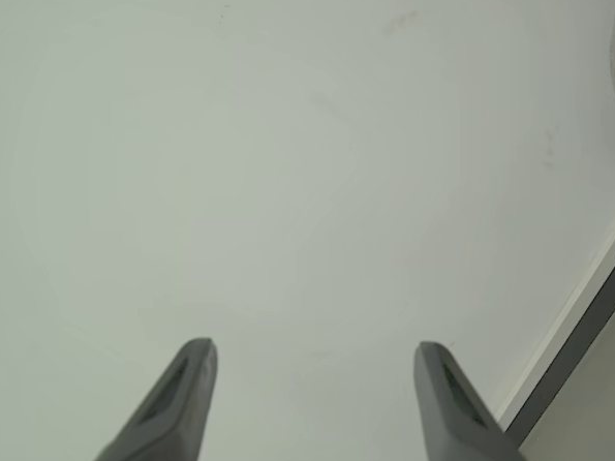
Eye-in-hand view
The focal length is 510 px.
Which one is more distant from the lens: the spot at (x=125, y=183) or the spot at (x=376, y=405)?
Answer: The spot at (x=376, y=405)
What's the distance between the spot at (x=376, y=405) and the spot at (x=125, y=183)? Use centimetres.
Answer: About 47.1 centimetres
Need depth of the spot at (x=226, y=222) from the camera. Use centimetres.
Answer: About 64.8 centimetres
distance from camera to the spot at (x=503, y=218)? Use centimetres.
Answer: About 64.5 centimetres
